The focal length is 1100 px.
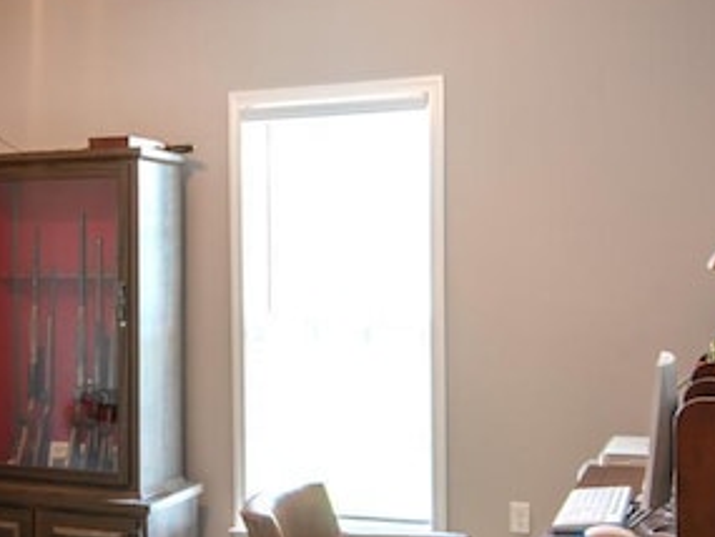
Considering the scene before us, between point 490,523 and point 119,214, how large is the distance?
73.5 inches

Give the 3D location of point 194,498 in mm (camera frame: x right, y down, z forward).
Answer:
(-675, 951, 4477)

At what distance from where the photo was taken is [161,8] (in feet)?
15.3

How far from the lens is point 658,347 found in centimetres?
410

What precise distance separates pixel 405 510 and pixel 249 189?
4.79 ft

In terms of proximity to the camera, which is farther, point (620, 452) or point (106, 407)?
point (106, 407)

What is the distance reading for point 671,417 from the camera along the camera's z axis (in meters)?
2.31

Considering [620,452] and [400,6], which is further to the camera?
[400,6]

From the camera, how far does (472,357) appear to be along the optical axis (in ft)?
14.0

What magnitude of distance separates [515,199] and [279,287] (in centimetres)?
104

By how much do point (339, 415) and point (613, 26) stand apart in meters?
1.83

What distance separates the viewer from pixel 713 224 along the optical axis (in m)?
4.05

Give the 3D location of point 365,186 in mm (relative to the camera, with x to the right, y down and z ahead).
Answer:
(25, -329, 4487)

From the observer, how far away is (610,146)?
13.6 feet

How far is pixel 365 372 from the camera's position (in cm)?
452

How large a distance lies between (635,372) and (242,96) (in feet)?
6.19

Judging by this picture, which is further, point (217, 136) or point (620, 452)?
point (217, 136)

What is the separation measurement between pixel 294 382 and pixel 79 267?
1017mm

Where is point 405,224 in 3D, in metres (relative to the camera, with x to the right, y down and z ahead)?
(0.18, -0.17, 4.44)

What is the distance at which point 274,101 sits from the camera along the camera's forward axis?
4508 millimetres

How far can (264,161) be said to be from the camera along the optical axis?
15.1ft
